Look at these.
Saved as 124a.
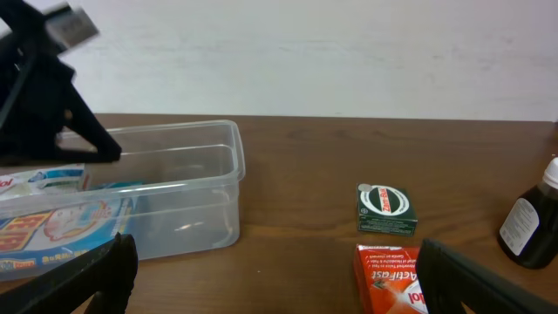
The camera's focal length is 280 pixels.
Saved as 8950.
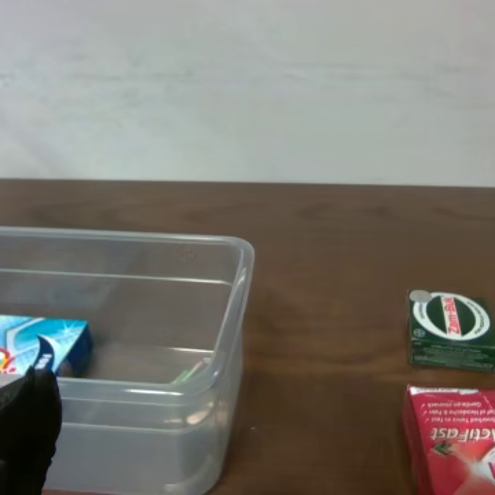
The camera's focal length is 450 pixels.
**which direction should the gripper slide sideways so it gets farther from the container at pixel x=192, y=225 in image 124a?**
Right

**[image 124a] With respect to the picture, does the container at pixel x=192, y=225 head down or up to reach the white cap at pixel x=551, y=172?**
Up

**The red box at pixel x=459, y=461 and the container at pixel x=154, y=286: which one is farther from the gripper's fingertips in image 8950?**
The container

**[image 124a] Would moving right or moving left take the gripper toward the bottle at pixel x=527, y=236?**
Right

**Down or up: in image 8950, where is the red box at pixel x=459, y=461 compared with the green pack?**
Down

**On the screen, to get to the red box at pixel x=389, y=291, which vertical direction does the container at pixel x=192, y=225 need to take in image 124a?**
Down

